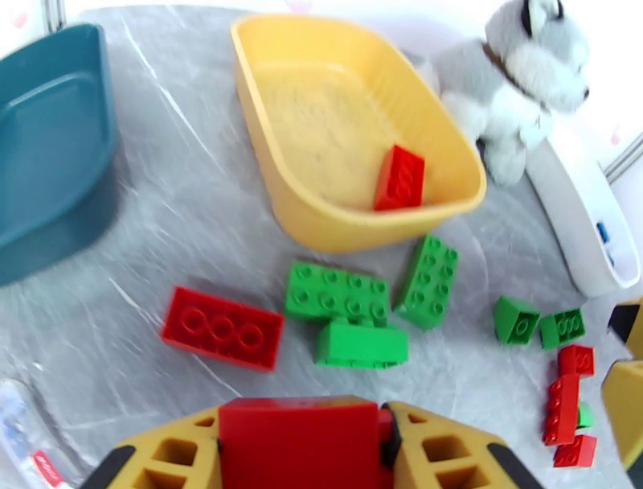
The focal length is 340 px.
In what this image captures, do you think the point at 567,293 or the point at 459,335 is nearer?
the point at 459,335

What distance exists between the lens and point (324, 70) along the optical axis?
1.075 ft

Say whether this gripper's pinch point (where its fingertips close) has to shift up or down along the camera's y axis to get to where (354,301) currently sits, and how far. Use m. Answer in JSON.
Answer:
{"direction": "up", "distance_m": 0.019}

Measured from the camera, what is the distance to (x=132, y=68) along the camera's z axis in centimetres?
27.3

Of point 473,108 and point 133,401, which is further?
point 473,108

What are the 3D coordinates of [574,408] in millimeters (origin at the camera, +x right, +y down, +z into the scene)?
(225, 134, 192)

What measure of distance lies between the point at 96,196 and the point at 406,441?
18.1cm

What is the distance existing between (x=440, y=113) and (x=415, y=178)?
2.48 inches

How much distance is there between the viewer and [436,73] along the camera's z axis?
0.959 feet

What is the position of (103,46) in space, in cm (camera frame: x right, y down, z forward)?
(-16.9, -16.6, 18.8)

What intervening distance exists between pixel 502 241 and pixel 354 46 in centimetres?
25.4

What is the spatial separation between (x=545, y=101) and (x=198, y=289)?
0.323m

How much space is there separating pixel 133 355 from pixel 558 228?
0.435 metres

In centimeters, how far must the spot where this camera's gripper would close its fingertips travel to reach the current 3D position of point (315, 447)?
2.6

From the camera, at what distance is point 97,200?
159mm

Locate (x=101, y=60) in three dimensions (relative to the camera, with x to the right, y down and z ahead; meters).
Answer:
(-0.159, -0.144, 0.181)

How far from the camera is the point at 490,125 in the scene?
27.1cm

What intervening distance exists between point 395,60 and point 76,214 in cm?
30.0

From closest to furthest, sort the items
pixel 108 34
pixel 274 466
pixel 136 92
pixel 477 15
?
1. pixel 274 466
2. pixel 136 92
3. pixel 108 34
4. pixel 477 15

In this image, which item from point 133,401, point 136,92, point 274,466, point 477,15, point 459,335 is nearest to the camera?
point 274,466

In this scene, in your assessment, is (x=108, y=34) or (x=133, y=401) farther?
(x=108, y=34)

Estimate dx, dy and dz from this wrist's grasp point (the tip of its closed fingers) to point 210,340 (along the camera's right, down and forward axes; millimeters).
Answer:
(-58, -1, 83)

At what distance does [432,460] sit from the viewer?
0.066 meters

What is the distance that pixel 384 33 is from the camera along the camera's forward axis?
404 millimetres

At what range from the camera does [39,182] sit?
0.193 metres

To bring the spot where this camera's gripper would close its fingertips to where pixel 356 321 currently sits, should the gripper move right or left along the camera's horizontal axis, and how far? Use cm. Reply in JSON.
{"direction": "right", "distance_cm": 2.4}

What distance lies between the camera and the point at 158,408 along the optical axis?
0.161 meters
